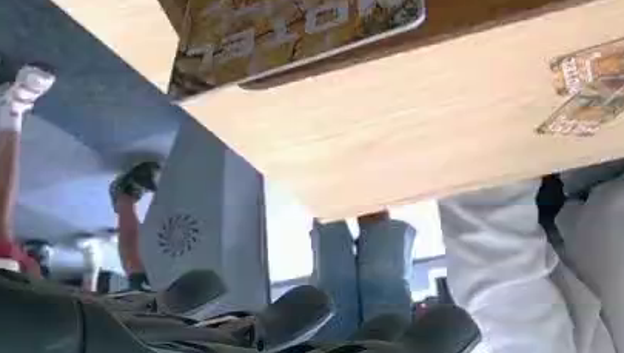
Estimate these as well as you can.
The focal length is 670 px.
What's the depth of the gold card printed HOTEL located at (302, 5) in this frame (cm)?
Answer: Estimated at 13.7 centimeters.
the depth at point (449, 68) (cm)?
Answer: It's 43.6 centimeters away.
Is point (518, 5) nearer the camera than point (342, 235) is?
Answer: yes
Could you estimate how much farther point (43, 20) is from the camera than point (284, 54) (cm)?
Answer: Point (43, 20) is 133.6 centimeters farther back.
Tell me which of point (407, 113) and point (402, 236) is more distant from the lens.
Answer: point (402, 236)
